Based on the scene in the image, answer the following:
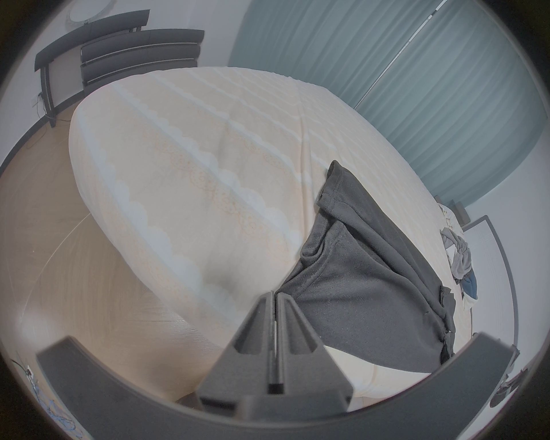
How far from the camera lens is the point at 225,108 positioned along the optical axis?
0.583 ft

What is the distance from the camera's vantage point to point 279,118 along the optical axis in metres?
0.227

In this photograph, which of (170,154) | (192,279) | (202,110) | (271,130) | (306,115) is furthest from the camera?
(306,115)

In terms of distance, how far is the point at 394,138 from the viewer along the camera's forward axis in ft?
3.481

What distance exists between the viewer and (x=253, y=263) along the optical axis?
10.0cm

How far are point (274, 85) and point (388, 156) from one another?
1.779ft

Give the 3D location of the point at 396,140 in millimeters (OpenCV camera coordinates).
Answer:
(1164, -770, 1060)

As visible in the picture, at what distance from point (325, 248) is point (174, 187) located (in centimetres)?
13.2

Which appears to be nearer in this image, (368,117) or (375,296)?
(375,296)

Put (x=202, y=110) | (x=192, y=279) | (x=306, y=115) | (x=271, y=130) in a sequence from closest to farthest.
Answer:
(x=192, y=279)
(x=202, y=110)
(x=271, y=130)
(x=306, y=115)

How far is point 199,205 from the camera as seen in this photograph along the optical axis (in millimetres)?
103

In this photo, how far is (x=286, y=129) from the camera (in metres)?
0.215

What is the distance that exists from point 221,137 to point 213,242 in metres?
0.121

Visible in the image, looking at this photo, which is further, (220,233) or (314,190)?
(314,190)

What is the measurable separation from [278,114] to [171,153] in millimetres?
206

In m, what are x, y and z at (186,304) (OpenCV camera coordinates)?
(-0.058, 0.055, 0.081)

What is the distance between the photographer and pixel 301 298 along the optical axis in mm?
103

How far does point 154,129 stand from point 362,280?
26.1 centimetres

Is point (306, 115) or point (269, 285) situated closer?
point (269, 285)

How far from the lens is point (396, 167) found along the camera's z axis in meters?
0.505

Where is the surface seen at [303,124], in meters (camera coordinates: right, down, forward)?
(0.055, -0.183, 0.249)

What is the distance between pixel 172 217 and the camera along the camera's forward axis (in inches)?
3.58

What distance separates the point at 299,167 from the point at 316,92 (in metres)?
0.745
